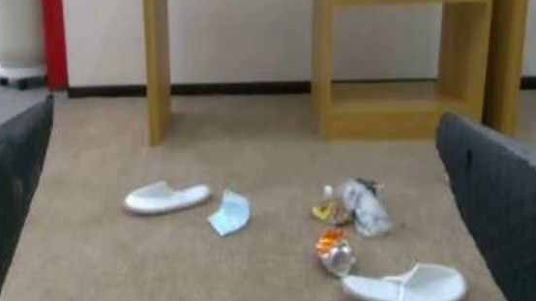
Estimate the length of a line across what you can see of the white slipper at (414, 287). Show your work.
Physical size ≈ 23.9 cm
Edge pixels: (342, 287), (465, 287)
Size in pixels = 465 - 342 = 123 px
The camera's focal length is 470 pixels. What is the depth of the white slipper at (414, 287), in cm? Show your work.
Depth = focal length × physical size / size in pixels = 470 × 23.9 / 123 = 91.3 cm
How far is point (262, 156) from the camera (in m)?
1.644
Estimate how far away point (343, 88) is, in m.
1.927
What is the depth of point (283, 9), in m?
2.252
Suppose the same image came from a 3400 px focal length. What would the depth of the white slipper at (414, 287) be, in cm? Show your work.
Depth = focal length × physical size / size in pixels = 3400 × 23.9 / 123 = 660.7 cm
